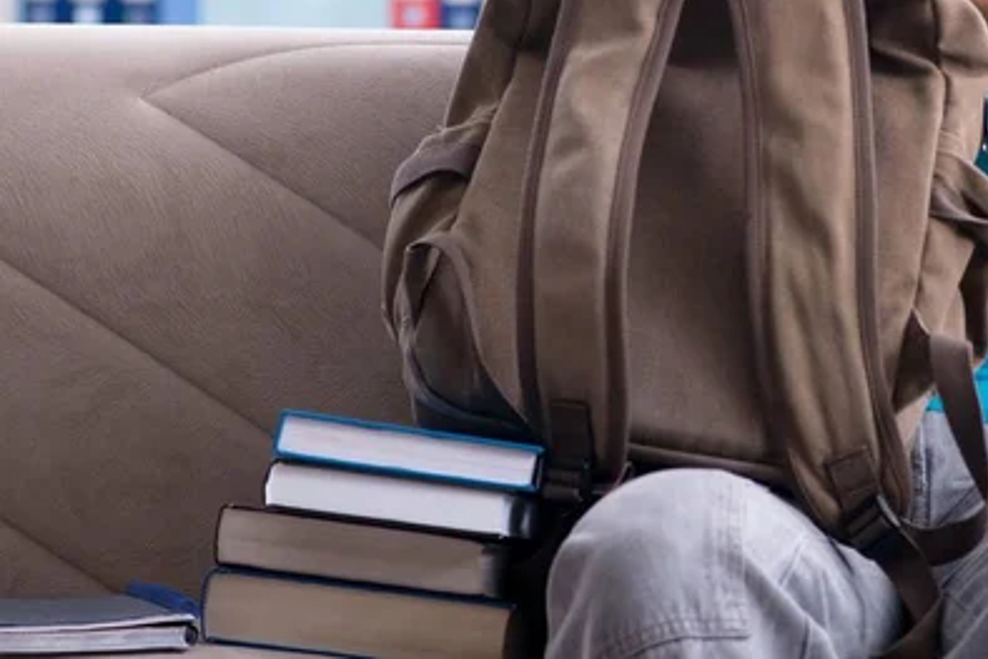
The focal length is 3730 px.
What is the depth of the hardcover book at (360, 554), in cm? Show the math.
Endpoints: (216, 533), (504, 574)
Physical size ~ 30.5 cm
Size in the image = sqrt((504 - 216)**2 + (574 - 533)**2) = 291 px
Distance from the camera = focal length * physical size / size in the image = 3730 * 30.5 / 291 = 390.9 cm
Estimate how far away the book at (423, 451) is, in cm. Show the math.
Endpoints: (275, 434), (540, 472)
Physical size ~ 27.9 cm
Size in the image = sqrt((540 - 275)**2 + (472 - 434)**2) = 268 px
Distance from the camera = focal length * physical size / size in the image = 3730 * 27.9 / 268 = 388.3 cm
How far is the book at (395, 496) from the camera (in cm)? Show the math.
Endpoints: (264, 484), (528, 518)
Physical size ~ 27.7 cm
Size in the image = sqrt((528 - 264)**2 + (518 - 484)**2) = 266 px
Distance from the camera = focal length * physical size / size in the image = 3730 * 27.7 / 266 = 388.4 cm
